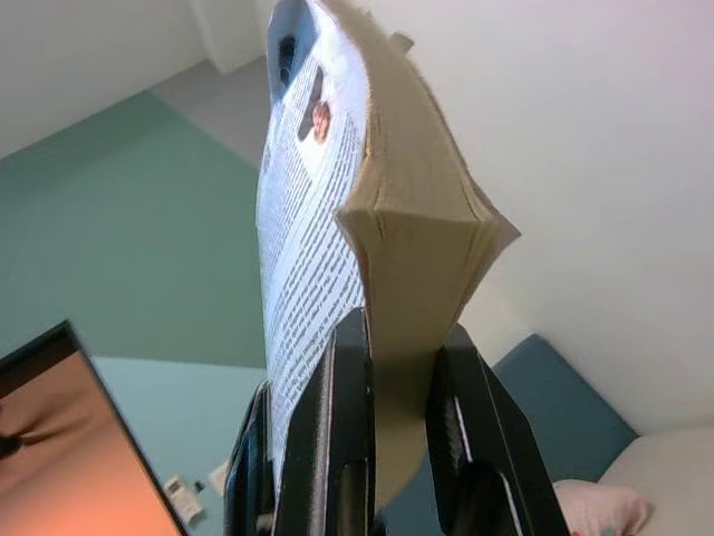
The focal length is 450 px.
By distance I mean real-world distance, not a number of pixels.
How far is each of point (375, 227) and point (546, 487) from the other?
45 mm

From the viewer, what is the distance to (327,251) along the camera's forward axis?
0.13 meters

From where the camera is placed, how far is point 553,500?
6.3 cm

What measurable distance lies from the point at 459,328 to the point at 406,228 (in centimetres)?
2.6

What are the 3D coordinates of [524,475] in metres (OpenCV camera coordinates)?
(0.025, 0.031, 0.065)

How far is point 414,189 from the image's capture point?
0.07m

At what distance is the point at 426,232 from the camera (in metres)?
0.07

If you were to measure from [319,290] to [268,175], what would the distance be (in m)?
0.09

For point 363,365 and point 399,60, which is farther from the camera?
point 399,60

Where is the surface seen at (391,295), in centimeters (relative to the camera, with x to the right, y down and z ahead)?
(0.6, 0.6, 7.5)

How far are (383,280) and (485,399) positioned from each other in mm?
25

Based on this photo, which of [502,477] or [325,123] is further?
[325,123]

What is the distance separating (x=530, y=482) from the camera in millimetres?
64

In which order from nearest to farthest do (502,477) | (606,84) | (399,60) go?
(502,477)
(399,60)
(606,84)

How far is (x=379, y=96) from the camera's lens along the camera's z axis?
94mm

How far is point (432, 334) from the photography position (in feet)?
0.26

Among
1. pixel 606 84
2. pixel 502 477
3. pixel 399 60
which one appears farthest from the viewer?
pixel 606 84

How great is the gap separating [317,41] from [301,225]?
64 millimetres

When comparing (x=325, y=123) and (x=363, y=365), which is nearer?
(x=363, y=365)

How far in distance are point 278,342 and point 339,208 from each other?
0.312 feet

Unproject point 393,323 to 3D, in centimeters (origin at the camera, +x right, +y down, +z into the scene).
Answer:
(0.7, 1.1, 7.8)

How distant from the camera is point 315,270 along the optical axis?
0.449 feet

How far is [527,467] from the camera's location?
0.07m
